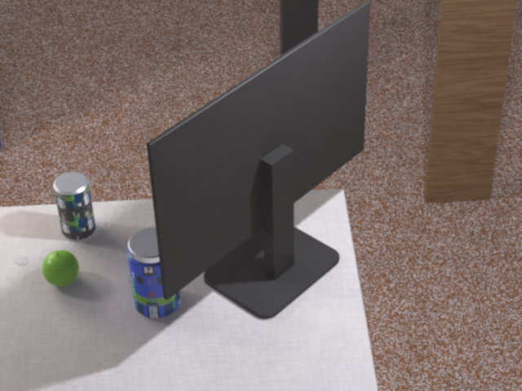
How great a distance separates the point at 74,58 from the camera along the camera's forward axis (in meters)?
4.07

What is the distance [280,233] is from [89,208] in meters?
0.39

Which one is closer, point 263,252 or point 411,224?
point 263,252

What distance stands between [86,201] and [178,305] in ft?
0.91

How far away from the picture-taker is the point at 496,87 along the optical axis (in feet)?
10.38

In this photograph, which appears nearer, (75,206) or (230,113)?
(230,113)

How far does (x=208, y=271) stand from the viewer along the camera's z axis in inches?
83.41

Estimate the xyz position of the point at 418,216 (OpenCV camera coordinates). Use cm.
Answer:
(46.3, 6.1, 338.4)

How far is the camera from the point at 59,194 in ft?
7.00

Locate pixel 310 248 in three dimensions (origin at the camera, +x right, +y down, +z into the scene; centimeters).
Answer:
(9.2, 10.0, 215.9)

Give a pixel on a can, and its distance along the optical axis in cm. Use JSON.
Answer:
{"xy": [74, 205], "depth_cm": 214.6}

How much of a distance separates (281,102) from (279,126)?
4.7 centimetres

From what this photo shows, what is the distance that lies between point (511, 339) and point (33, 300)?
142.2 centimetres

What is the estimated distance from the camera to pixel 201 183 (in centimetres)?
183.7

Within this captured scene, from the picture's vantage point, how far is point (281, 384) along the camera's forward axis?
1.92 meters

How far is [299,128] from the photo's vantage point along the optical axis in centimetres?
198.9

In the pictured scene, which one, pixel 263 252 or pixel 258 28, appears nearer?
pixel 263 252

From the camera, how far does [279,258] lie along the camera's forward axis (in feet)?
6.81
